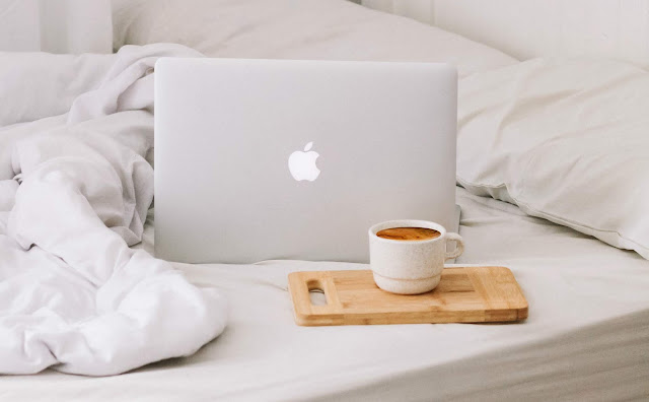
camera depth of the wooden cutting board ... 5.2 ft
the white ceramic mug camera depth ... 5.2 ft
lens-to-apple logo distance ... 5.7 ft
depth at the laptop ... 5.7 ft
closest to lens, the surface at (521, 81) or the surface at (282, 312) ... The surface at (282, 312)
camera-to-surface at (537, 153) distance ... 6.3 ft
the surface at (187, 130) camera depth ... 5.7 ft
